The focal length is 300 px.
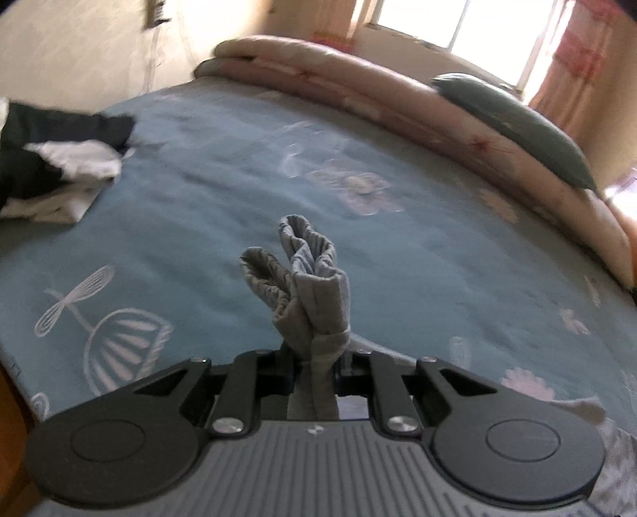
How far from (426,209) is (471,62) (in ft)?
6.996

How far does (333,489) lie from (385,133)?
893 mm

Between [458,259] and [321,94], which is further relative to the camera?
[321,94]

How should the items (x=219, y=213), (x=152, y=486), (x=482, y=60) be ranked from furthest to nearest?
(x=482, y=60), (x=219, y=213), (x=152, y=486)

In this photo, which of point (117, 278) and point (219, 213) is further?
point (219, 213)

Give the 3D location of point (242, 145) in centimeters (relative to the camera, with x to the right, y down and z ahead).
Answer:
(-13.9, -23.1, 51.4)

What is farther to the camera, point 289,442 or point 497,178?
point 497,178

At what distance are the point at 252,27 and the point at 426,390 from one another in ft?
7.497

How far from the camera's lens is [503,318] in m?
0.383

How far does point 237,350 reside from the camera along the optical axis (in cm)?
25.8

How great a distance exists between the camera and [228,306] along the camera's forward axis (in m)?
0.287

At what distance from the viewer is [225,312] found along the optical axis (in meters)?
0.282

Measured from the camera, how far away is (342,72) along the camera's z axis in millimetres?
781

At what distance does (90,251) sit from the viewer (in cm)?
28.1

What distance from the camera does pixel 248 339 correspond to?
0.269m

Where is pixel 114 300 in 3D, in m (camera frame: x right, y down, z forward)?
(-0.208, 0.033, 0.254)

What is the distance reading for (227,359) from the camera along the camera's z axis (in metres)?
0.251

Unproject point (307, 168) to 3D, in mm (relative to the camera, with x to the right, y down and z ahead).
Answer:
(-15, -179, 511)

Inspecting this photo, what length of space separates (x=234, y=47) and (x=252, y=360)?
1.158 meters

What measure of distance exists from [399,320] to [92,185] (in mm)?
444

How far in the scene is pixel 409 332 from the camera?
1.039ft

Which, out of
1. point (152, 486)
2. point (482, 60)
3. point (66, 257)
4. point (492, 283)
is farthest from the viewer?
point (482, 60)

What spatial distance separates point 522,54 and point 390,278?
2.519m
